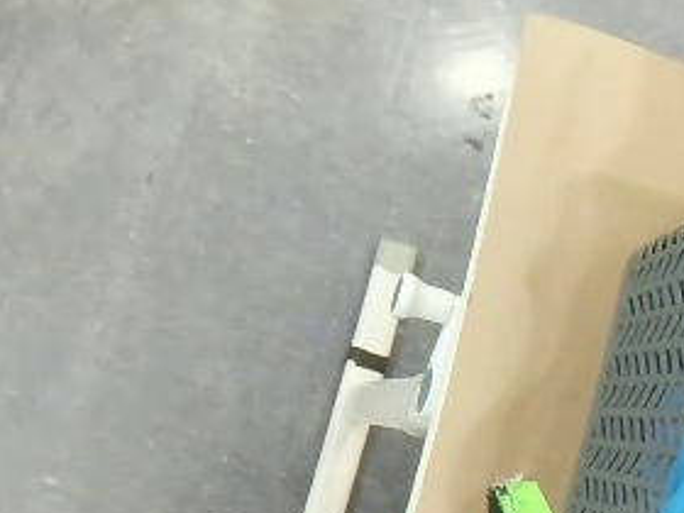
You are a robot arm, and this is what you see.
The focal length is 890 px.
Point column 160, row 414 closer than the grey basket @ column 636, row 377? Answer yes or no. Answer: No.
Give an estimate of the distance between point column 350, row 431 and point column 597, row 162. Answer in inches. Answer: 33.7 inches.
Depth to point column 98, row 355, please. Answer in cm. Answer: 131.2 centimeters.
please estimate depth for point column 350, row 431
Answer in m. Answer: 1.304 meters.
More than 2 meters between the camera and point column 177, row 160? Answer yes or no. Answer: No.
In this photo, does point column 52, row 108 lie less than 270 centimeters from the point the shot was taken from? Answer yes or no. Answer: Yes.
